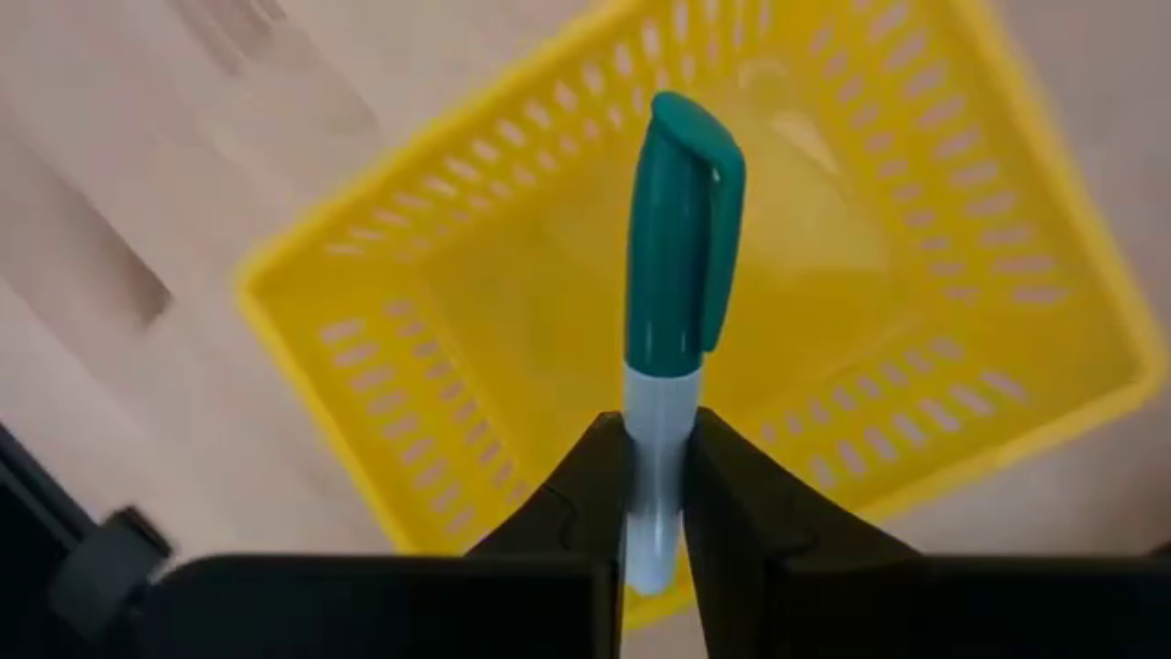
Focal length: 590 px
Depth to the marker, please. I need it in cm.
7 cm.
